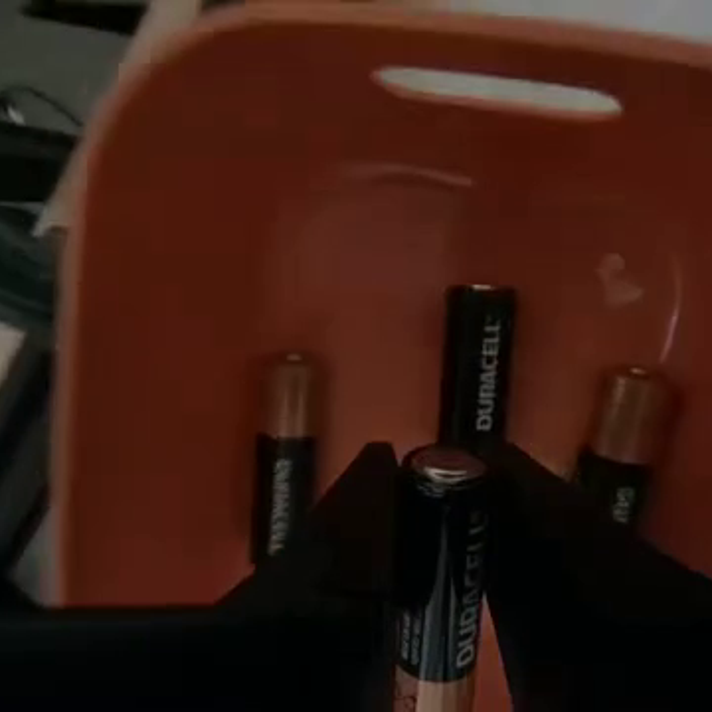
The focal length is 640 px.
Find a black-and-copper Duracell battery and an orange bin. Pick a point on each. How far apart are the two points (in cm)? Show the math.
Black-and-copper Duracell battery: at (633, 414), depth ≈ 12.5 cm
Orange bin: at (699, 220), depth ≈ 11.6 cm
Offset across the image ≈ 3.7 cm
Depth offset = 12.5 − 11.6 = 0.9 cm
Distance = √(offset across the image² + depth offset²) = √(3.7² + 0.9²) = 3.8 cm
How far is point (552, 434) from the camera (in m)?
0.14
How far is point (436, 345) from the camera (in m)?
0.14
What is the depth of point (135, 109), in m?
0.09
